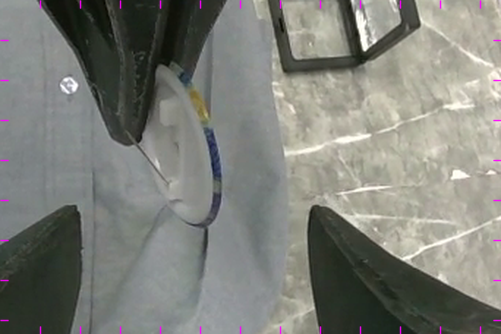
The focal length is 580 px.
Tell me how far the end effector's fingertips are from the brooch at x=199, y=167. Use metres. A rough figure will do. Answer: 0.02
